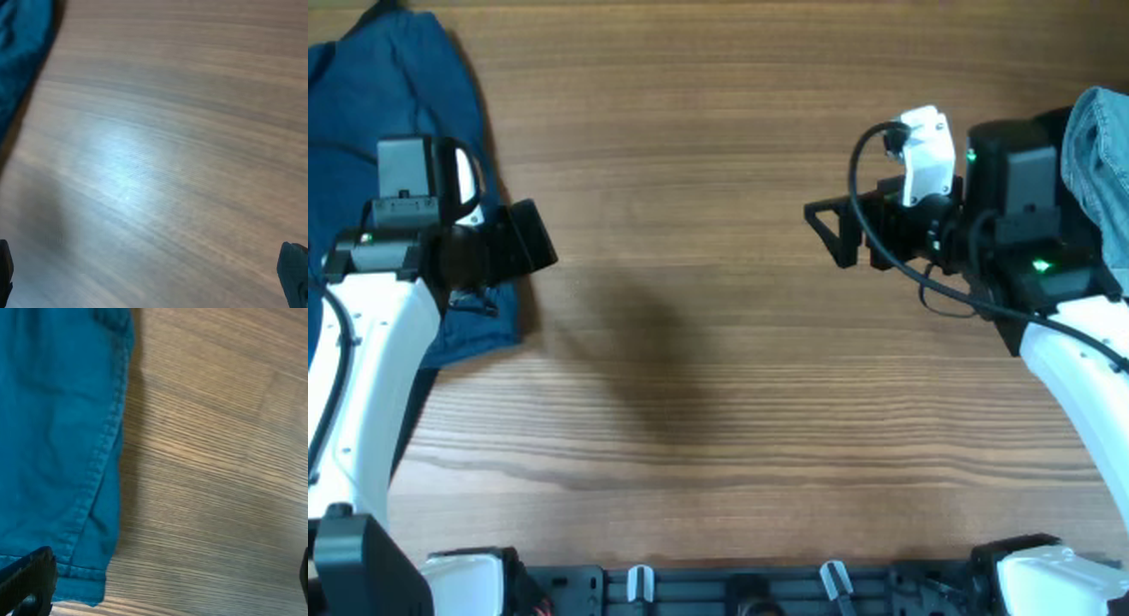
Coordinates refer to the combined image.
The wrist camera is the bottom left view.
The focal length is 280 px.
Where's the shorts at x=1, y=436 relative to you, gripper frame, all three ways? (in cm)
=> Left 9.8 cm / up 1.8 cm / forward 7.1 cm.
